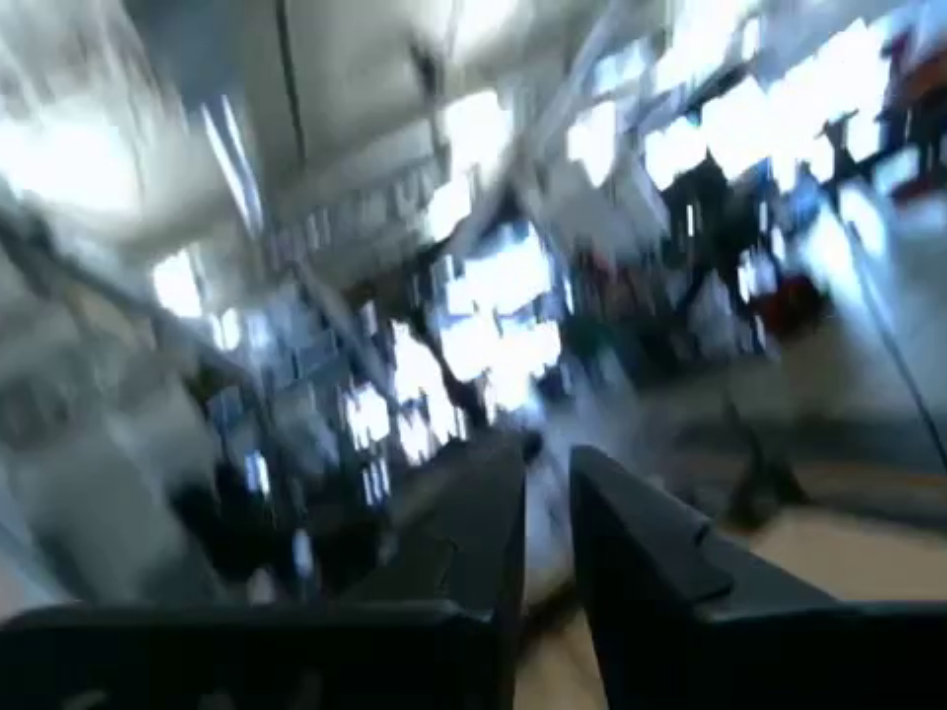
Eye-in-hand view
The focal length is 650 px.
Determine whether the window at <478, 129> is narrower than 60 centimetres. yes
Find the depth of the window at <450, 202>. 418.0 centimetres
